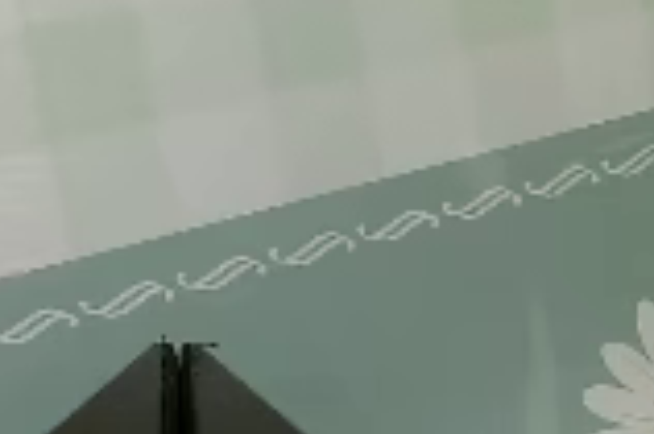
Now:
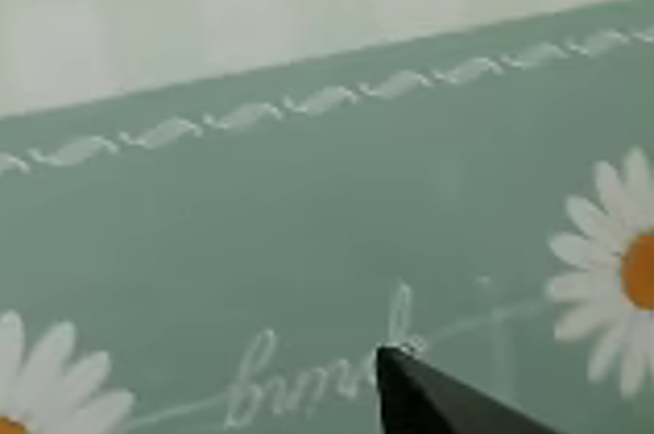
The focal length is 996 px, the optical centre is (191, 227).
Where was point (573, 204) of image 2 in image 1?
[609, 352]
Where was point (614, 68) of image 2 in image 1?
out of view
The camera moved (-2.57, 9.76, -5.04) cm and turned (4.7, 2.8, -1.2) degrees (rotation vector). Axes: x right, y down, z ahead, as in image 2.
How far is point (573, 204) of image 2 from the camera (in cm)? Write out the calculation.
Match in image 1: (609, 352)
Lens distortion: small
With the camera's turn undone = (609, 352) rotated by (-4.7, -2.8, 1.2) degrees = (555, 441)
Parallax in y = 441 − 204 = 237 px
Pixels from centre = 441 − 227 = 214 px
Depth = (focal length × move down − pixels from centre × move ahead) ÷ parallax = (996 × 9.76 − 214 × (-5.04)) ÷ 237 = (9720.96 − (-1078.56)) ÷ 237 = 10799.52 ÷ 237 = 45.6 cm
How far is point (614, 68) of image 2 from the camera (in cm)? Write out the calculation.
Match in image 1: out of view, so can't triangulate
Depth by eye ≈ 45.6 cm
